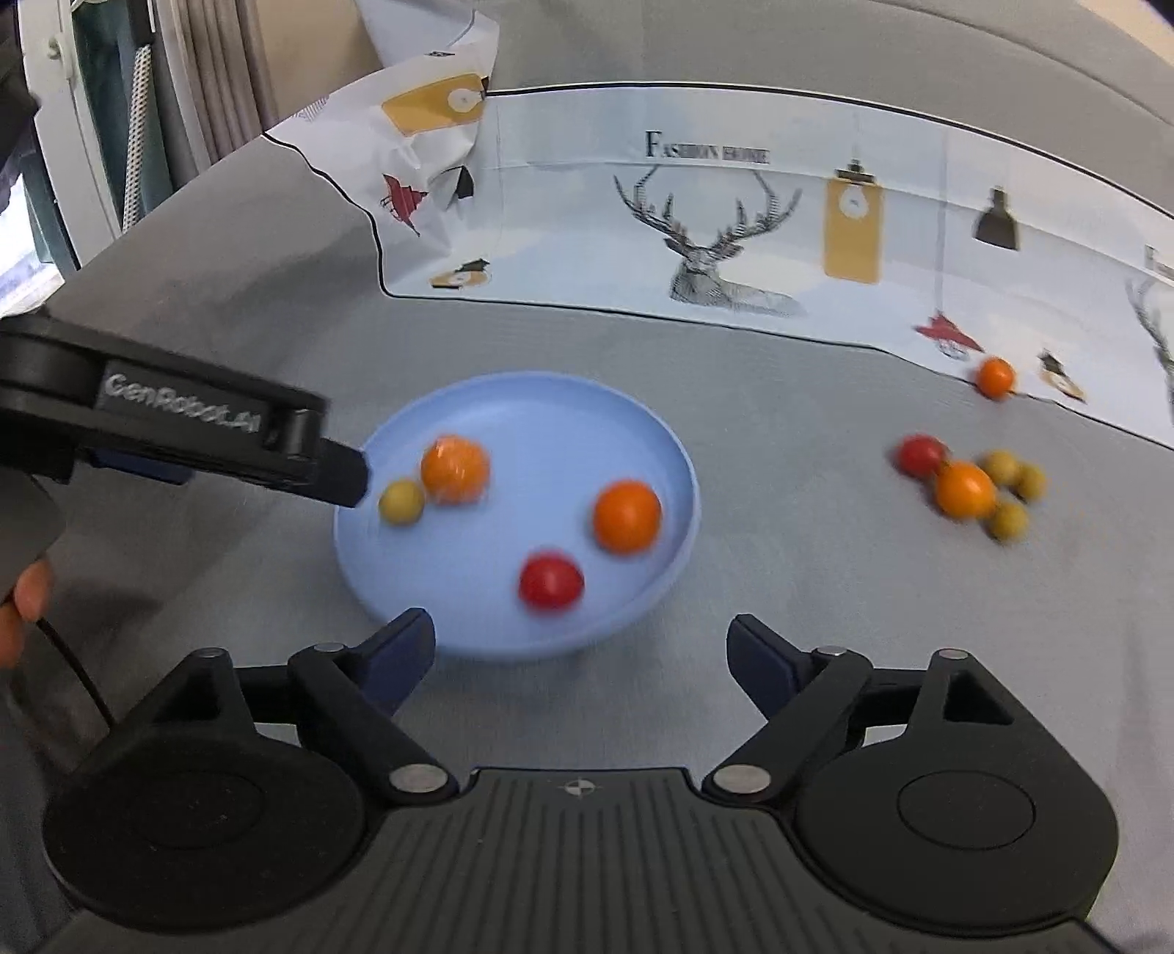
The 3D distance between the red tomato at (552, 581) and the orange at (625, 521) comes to 4.7 centimeters.
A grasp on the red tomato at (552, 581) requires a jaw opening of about 3.0 centimeters.
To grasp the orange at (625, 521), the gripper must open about 3.4 centimeters.
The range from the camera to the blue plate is 33.7 centimeters.
